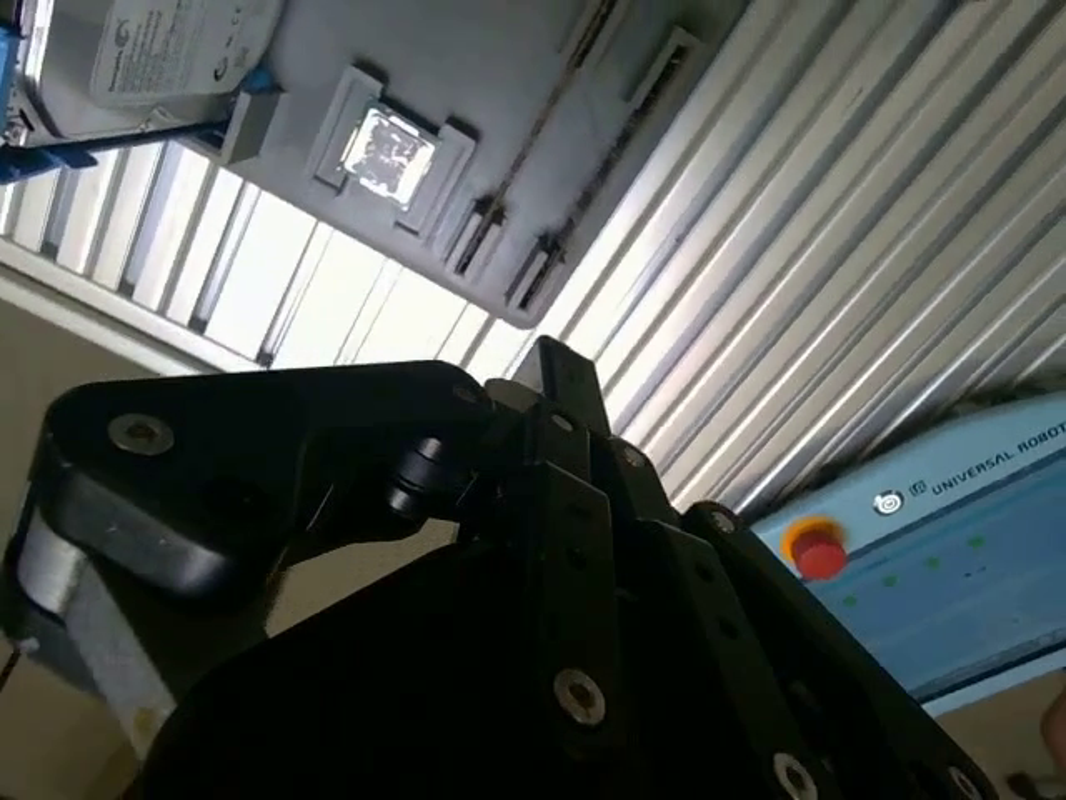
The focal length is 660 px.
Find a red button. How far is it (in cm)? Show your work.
Position in the image: (820, 557)
Edge pixels: (792, 555), (846, 555)
Apparent size = 846 - 792 = 54 px
Physical size ≈ 3.0 cm
Distance from the camera = focal length * physical size / apparent size = 660 * 3.0 / 54 = 36.7 cm
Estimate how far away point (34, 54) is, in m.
0.165
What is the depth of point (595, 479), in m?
0.121
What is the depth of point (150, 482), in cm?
6.7
